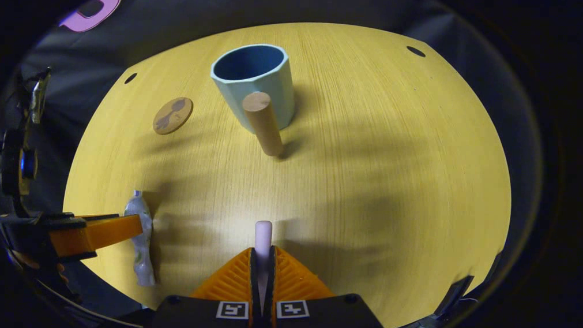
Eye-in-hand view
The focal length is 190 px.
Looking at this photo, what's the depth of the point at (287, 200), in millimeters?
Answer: 191 mm.
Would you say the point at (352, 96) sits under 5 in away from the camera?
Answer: No.
